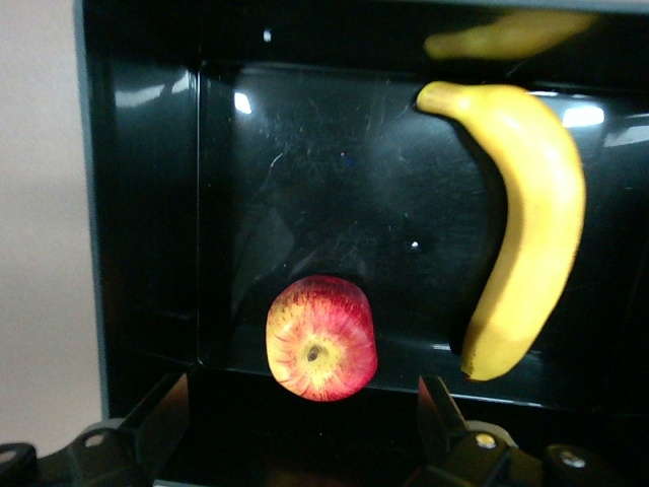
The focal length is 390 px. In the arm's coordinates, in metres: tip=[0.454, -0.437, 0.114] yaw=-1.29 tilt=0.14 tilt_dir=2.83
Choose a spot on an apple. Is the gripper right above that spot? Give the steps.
Apple: pixel (320, 347)
Going straight down, the gripper lands at: (316, 342)
Offset right in the image ~ 0.002 m
Offset up in the image ~ -0.004 m
Image right, in the arm's axes = (cos(yaw), sin(yaw)) = (cos(-1.29), sin(-1.29)) = (0.277, -0.961)
Image up, in the arm's axes = (-sin(yaw), cos(yaw)) = (0.961, 0.277)
Move = offset right * image right + offset up * image up = 0.002 * (0.277, -0.961) + (-0.004) * (0.961, 0.277) = (-0.003, -0.003) m
Target = tip + move = (0.454, -0.437) + (-0.003, -0.003) = (0.451, -0.440) m
Distance to move = sqrt((-0.003)**2 + (-0.003)**2) = 0.004 m
Lined up (within 0.02 m)? 0.004 < 0.02, so yes
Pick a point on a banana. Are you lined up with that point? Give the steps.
Banana: pixel (534, 154)
Going straight down, the gripper lands at: (316, 342)
Offset right in the image ~ 0.118 m
Offset up in the image ~ 0.097 m
Image right, in the arm's axes = (cos(yaw), sin(yaw)) = (cos(-1.29), sin(-1.29)) = (0.277, -0.961)
Image up, in the arm's axes = (-sin(yaw), cos(yaw)) = (0.961, 0.277)
Move = offset right * image right + offset up * image up = 0.118 * (0.277, -0.961) + 0.097 * (0.961, 0.277) = (0.126, -0.087) m
Target = tip + move = (0.454, -0.437) + (0.126, -0.087) = (0.580, -0.524) m
Distance to move = sqrt(0.126**2 + (-0.087)**2) = 0.153 m
Lined up (within 0.02 m)? 0.153 >= 0.02, so no
